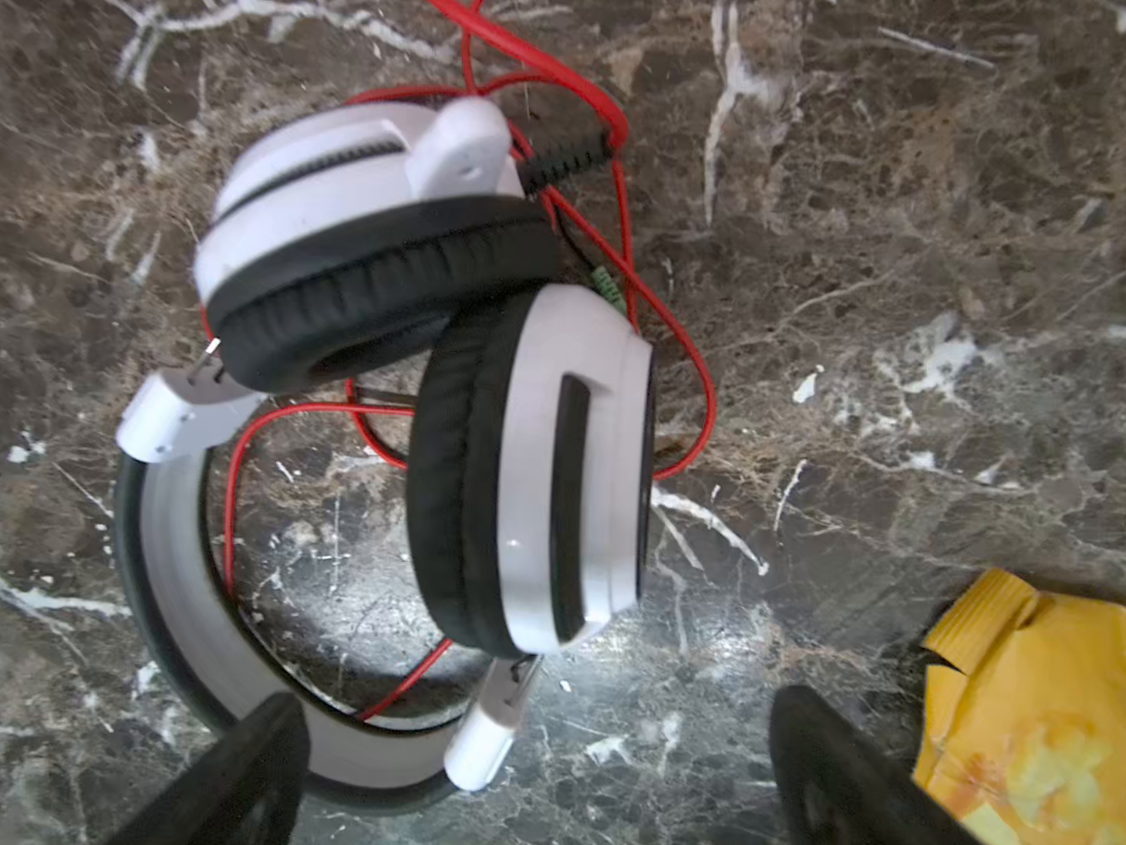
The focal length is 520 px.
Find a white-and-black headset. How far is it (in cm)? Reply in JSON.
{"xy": [379, 244], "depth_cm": 11.4}
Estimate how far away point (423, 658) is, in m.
0.224
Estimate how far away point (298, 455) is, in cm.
22.6
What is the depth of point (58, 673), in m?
0.258
